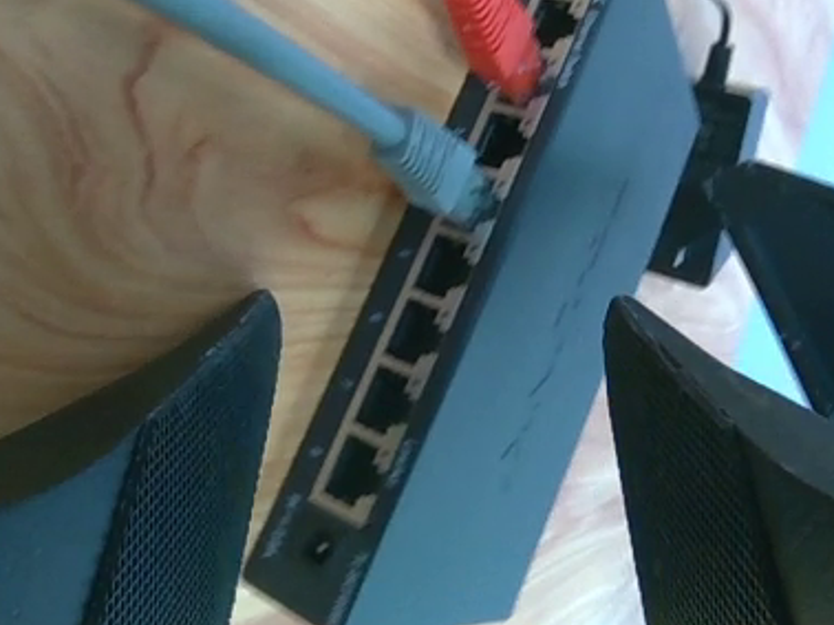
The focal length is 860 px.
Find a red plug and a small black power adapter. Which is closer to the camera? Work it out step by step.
Red plug: at (490, 23), depth ~ 16.1 cm
Small black power adapter: at (691, 248), depth ~ 31.3 cm
Comparison: 16.1 < 31.3
Closer: red plug
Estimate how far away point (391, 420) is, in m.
0.17
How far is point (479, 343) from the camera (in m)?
0.17
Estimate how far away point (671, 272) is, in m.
0.32
